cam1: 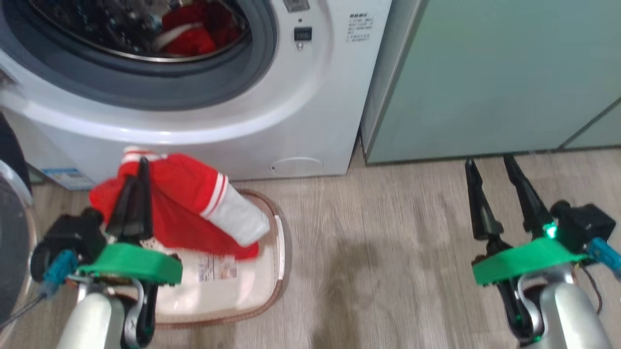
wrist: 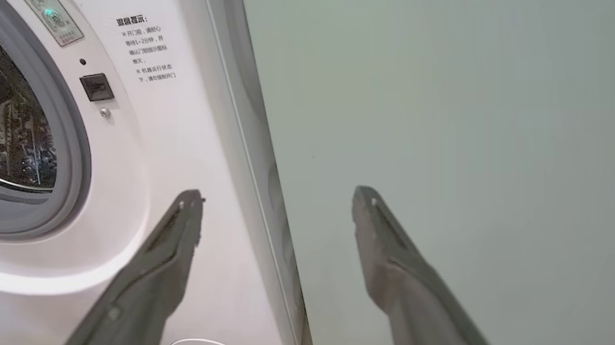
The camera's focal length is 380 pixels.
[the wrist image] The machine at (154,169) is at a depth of 312 mm.
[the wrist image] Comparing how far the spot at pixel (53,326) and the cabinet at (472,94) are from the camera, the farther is the spot at pixel (53,326).
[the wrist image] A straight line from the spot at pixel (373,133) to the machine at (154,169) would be 186 mm long.
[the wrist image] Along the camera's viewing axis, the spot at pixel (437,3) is 231 mm out.
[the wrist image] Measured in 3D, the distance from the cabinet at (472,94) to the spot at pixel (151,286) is 257 mm.
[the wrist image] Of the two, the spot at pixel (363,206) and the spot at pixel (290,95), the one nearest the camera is the spot at pixel (363,206).
